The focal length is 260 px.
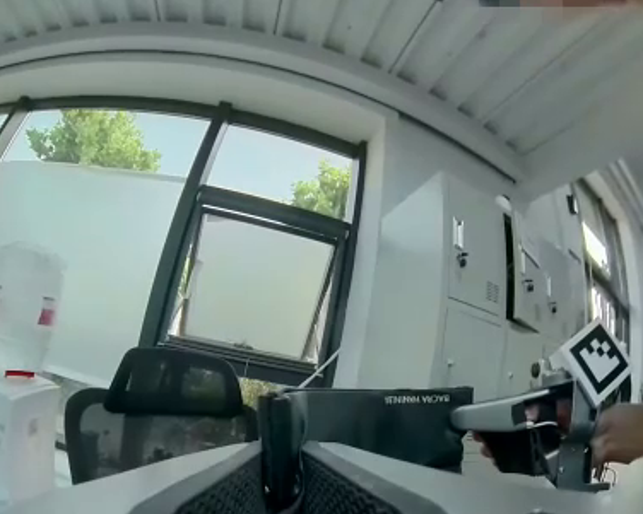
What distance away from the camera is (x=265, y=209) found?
1.39 meters

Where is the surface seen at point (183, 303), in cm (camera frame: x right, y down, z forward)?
(-76.2, 23.4, 128.6)

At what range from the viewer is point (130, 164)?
130.0 cm

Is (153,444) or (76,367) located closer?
(153,444)

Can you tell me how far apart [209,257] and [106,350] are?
75.1 cm

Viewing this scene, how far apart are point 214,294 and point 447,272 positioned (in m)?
1.14

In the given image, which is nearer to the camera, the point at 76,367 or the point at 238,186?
the point at 76,367

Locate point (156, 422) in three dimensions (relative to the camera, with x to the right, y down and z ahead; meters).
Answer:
(-0.392, 0.386, 0.448)

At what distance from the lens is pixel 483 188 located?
5.622ft

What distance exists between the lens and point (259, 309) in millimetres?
1401

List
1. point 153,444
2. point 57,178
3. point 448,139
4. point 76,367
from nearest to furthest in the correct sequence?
point 153,444
point 76,367
point 57,178
point 448,139

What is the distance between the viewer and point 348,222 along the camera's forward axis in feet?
5.03

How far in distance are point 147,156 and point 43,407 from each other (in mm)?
1431

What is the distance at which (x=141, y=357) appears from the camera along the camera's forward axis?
0.48 m

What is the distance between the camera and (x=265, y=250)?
4.791 ft

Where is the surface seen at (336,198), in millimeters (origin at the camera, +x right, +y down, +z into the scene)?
(92, -360, 1646)

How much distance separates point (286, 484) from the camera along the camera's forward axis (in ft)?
0.25

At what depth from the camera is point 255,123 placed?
160.6 cm

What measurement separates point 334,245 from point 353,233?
0.418ft

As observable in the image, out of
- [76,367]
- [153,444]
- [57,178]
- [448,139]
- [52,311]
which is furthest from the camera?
[448,139]

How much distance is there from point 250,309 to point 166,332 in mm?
488

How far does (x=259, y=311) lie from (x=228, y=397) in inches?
32.92

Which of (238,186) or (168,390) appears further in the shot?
(238,186)
